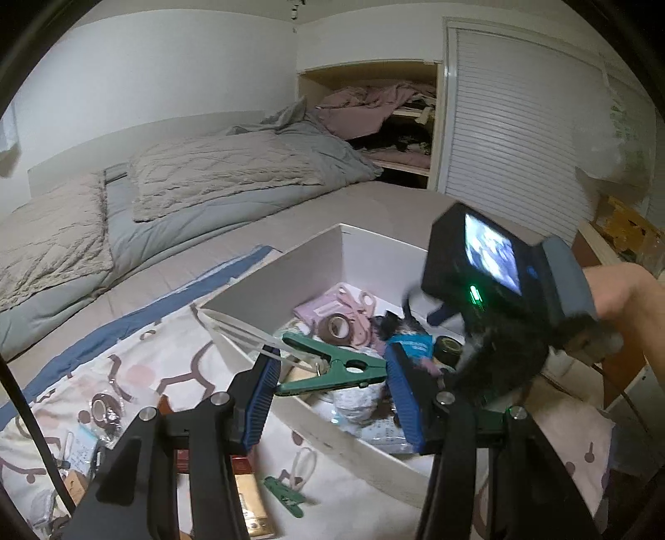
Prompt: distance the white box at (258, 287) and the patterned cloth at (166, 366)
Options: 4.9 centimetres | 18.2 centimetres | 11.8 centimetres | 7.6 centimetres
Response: 18.2 centimetres

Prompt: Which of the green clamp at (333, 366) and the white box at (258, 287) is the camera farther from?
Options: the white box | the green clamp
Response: the white box

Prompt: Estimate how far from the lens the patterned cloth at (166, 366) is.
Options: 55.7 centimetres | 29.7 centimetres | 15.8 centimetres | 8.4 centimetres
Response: 29.7 centimetres

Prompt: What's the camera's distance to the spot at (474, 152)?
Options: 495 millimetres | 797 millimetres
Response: 797 millimetres

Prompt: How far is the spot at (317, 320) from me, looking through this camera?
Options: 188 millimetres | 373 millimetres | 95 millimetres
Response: 373 millimetres

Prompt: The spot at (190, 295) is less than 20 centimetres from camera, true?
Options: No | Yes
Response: No

